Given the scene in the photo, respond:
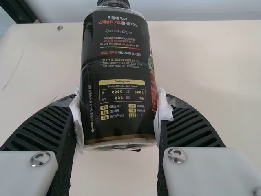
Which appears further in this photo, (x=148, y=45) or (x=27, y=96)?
(x=27, y=96)

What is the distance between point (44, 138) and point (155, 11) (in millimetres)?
337

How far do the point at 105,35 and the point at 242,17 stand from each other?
1.026 feet

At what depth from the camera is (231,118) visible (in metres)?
0.195

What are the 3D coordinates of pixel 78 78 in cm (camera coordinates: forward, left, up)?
(27.8, 9.2, 3.3)

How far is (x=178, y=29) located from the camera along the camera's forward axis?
0.916ft

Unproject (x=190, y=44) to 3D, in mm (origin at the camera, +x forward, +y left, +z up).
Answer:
(259, -97, 87)

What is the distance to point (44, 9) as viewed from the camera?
1.341 feet

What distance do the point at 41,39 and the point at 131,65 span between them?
0.337 m

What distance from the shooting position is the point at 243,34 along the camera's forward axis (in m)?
0.246

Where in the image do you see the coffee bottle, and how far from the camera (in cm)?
(118,73), 10.0 cm

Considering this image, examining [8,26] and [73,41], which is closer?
[73,41]

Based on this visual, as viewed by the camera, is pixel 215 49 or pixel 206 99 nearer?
pixel 206 99

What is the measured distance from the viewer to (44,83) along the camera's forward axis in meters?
0.291

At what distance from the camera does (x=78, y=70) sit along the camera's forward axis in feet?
0.940

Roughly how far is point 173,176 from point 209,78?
203 millimetres

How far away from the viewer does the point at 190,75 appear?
23.4cm

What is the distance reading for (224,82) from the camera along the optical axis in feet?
0.715
